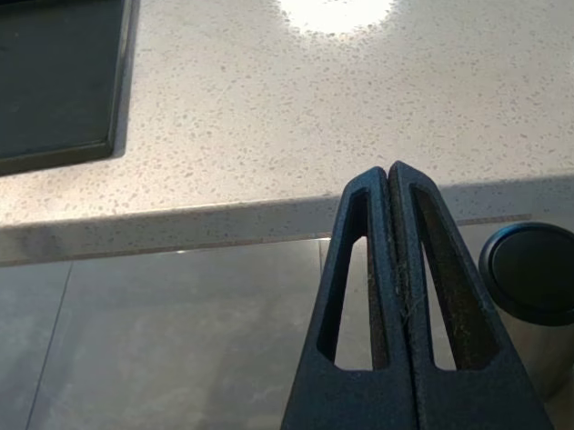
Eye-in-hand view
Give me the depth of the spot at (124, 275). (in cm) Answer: 139.4 centimetres
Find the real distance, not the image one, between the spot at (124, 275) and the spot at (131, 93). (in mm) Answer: 980 millimetres
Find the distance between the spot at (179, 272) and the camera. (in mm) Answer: 1376 millimetres
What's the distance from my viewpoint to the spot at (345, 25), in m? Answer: 0.503 metres
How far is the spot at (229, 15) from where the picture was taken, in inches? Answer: 21.0 inches
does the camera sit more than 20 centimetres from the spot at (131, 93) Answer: Yes
